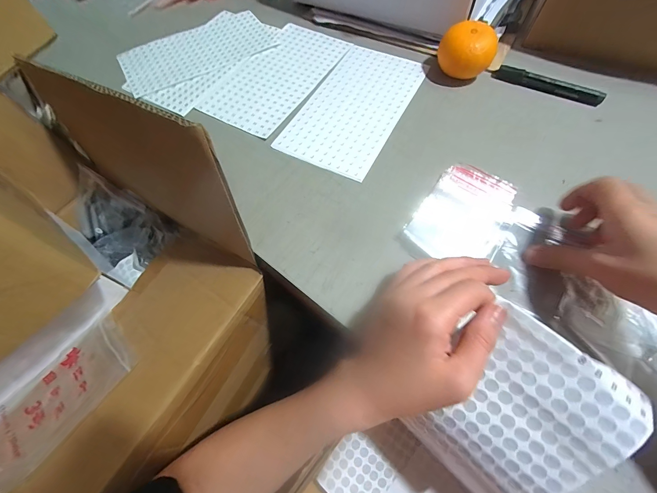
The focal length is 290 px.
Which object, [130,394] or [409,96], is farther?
[409,96]

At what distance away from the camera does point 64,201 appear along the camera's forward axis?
444 mm

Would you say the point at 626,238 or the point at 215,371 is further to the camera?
the point at 215,371

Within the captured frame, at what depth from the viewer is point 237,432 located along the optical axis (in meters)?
0.276

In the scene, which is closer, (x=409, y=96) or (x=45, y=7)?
(x=409, y=96)

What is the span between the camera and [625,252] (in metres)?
0.219

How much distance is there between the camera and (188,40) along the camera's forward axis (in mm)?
467

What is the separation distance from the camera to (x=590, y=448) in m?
0.201

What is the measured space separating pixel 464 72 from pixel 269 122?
10.40 inches

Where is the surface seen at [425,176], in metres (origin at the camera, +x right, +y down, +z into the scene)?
(0.115, -0.082, 0.346)

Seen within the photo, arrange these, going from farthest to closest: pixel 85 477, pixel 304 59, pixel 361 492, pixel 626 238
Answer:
pixel 304 59 → pixel 361 492 → pixel 85 477 → pixel 626 238

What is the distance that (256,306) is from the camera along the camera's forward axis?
334mm

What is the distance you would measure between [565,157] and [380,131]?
231mm

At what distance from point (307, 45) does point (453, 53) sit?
217mm

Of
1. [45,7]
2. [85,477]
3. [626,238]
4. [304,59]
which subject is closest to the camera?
[626,238]

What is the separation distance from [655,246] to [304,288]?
0.880 ft

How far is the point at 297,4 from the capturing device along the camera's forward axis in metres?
0.500

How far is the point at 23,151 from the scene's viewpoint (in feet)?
1.304

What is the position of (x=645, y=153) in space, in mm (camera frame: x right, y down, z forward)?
(369, -108, 339)

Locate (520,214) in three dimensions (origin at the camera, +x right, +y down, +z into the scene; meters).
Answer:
(0.202, -0.034, 0.308)

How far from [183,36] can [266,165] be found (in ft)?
1.016

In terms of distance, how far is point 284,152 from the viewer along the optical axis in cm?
36.4

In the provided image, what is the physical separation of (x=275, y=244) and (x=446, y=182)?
7.92 inches
